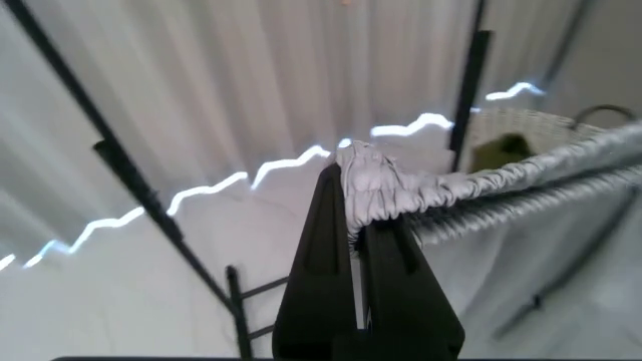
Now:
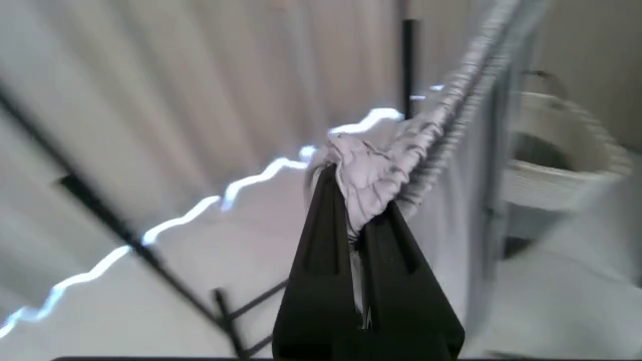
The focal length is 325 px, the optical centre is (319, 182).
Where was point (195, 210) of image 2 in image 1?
[225, 181]
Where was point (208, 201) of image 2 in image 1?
[238, 175]
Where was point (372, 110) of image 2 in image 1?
[422, 115]
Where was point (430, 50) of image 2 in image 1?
[497, 64]
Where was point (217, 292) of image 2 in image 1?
[229, 269]
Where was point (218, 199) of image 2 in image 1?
[247, 175]
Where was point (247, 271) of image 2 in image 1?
[262, 254]
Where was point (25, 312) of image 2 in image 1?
[54, 245]
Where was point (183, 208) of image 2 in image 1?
[214, 177]
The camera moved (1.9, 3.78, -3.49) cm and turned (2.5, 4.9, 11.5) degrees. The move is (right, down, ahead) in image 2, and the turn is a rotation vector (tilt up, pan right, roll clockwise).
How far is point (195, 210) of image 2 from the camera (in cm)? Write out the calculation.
In image 1: (225, 181)
Lens distortion: small
Without the rotation = (225, 181) rotated by (-2.5, -4.9, -11.5) degrees = (197, 217)
Disparity in y = 217 − 210 = 7 px, too small to triangulate
Depth ≈ 147.1 cm
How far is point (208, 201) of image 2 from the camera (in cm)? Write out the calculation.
In image 1: (238, 175)
Lens distortion: small
Without the rotation = (238, 175) rotated by (-2.5, -4.9, -11.5) degrees = (210, 209)
Disparity in y = 209 − 201 = 8 px, too small to triangulate
Depth ≈ 147.5 cm
